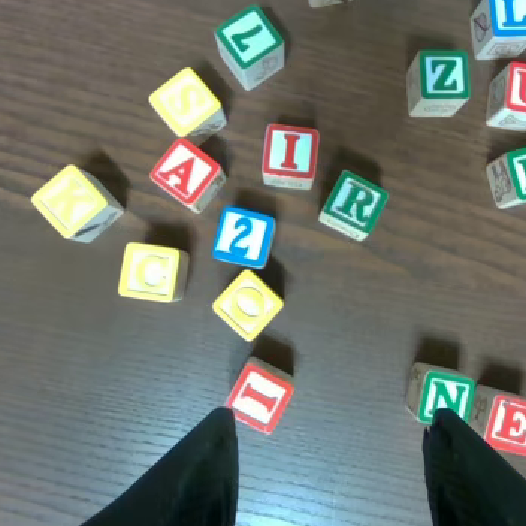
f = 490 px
* **the yellow block seen at (250,304) forward separation from the gripper tips along the approach axis:** 16.2 cm
* **the yellow block seen at (250,304) sideways correction:** Left 4.3 cm
* **hand-cam up/down offset from the gripper axis to the cube seen at (250,39):** Up 6.6 cm
* **hand lateral shift for the cube seen at (250,39):** Left 4.4 cm
